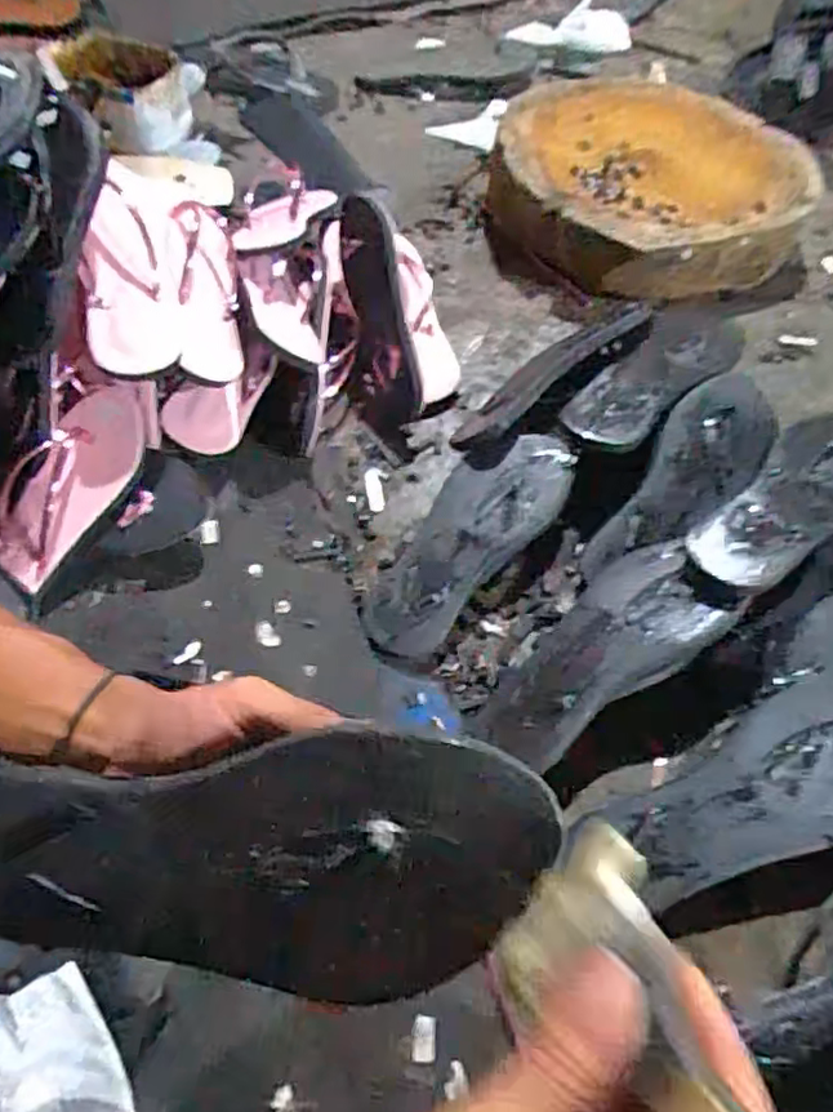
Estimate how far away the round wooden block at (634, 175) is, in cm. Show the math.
Endpoints: (489, 158), (818, 203)
Real size ≈ 38.8 cm
Size in pixels = √((818 - 489)² + (203 - 158)²) = 332 px
Focal length ≈ 770 px
Distance = focal length · real size / size in pixels = 770 · 38.8 / 332 = 90.0 cm
